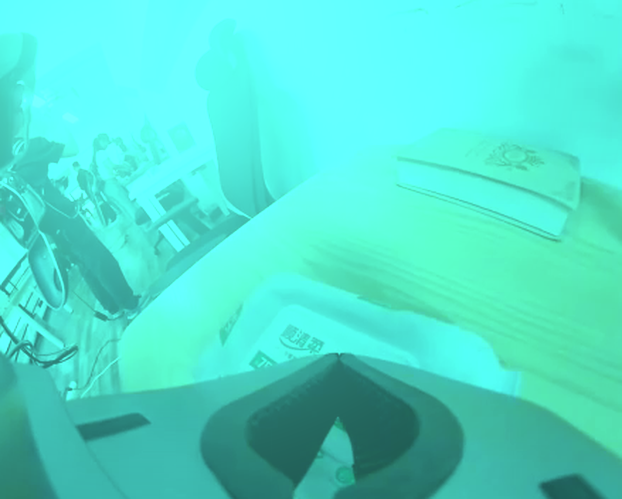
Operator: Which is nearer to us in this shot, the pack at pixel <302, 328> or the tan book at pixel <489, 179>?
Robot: pack
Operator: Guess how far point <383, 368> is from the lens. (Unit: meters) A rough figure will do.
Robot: 0.09
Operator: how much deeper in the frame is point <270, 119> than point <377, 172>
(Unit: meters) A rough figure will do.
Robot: 0.36
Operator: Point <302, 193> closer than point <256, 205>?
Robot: Yes.
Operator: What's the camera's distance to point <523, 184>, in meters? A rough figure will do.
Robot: 0.14
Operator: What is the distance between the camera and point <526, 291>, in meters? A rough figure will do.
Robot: 0.12
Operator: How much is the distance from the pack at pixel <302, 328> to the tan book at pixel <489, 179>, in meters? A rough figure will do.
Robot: 0.23
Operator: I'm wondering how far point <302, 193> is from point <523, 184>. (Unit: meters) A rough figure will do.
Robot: 0.32
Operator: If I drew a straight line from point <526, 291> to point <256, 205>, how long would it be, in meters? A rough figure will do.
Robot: 0.68
